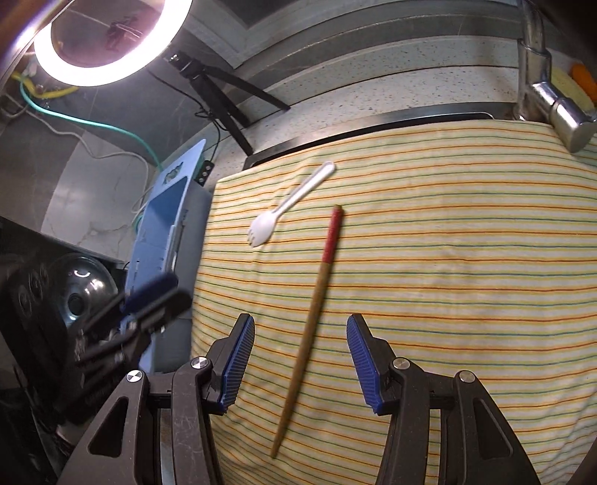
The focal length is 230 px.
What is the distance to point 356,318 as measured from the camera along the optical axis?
0.361 ft

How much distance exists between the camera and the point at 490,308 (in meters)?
0.098

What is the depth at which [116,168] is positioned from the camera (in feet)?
1.446

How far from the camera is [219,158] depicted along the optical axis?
401 mm

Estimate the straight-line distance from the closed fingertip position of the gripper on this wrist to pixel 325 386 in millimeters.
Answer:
58

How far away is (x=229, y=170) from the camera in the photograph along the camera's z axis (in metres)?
0.365

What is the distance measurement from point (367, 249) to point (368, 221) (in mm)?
22

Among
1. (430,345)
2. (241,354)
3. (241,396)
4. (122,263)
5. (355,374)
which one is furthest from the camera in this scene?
(122,263)

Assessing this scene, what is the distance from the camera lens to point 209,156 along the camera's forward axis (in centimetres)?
42.9

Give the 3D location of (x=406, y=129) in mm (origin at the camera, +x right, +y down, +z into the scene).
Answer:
(89, -109, 157)

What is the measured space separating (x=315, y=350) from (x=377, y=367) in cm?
8.9

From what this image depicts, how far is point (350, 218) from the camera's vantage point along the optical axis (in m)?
0.171

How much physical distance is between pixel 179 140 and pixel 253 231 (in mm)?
410

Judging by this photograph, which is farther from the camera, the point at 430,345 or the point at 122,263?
the point at 122,263

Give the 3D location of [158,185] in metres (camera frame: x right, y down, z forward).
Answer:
(-0.259, -0.135, 0.348)

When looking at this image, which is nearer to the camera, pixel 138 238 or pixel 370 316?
pixel 370 316

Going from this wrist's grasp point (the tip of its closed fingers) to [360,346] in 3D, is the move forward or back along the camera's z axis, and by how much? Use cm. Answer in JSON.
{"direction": "back", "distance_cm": 3.8}

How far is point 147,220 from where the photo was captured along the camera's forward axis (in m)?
0.352

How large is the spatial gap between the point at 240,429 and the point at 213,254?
0.627ft

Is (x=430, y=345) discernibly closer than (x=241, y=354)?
No

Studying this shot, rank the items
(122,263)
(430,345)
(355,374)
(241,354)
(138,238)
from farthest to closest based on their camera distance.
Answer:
1. (122,263)
2. (138,238)
3. (355,374)
4. (430,345)
5. (241,354)

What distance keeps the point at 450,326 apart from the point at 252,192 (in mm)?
227

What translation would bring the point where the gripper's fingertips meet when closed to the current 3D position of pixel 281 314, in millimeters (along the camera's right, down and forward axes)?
(-16, 8, 53)

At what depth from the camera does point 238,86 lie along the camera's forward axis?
0.264 metres

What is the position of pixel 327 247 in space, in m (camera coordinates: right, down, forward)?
(0.020, -0.009, 0.171)

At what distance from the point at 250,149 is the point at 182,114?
205 millimetres

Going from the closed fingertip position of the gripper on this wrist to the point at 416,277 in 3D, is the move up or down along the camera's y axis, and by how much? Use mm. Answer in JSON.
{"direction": "up", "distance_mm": 25}
